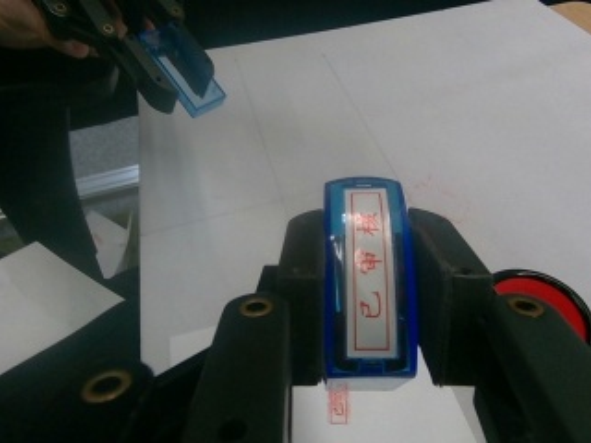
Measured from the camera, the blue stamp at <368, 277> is 8.7 cm away.
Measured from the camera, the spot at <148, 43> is 23.7 cm away.
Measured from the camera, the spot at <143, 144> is 37.2 cm away.
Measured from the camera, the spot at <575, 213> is 27.4 cm away.
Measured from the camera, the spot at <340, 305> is 8.6 cm away.
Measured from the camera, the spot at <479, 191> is 29.7 cm away.
